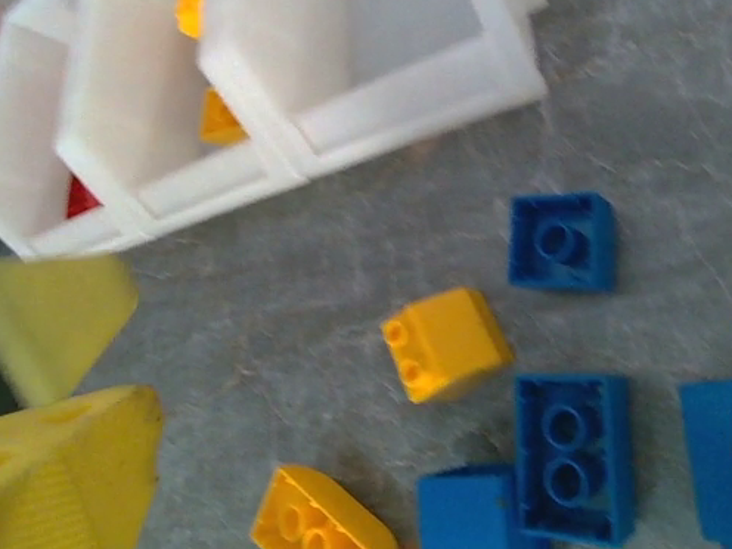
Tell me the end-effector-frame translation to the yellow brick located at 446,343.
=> Left 0.2 centimetres, down 6.6 centimetres, forward 9.6 centimetres.
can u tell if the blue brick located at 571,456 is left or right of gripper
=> Right.
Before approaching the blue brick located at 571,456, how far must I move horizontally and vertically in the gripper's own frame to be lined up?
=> Right 3.7 centimetres, down 7.9 centimetres.
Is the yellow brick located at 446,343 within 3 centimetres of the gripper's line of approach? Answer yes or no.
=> No.
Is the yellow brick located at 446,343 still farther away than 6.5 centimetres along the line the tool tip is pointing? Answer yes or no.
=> Yes.
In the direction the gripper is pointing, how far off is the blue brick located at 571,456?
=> 5.7 centimetres.
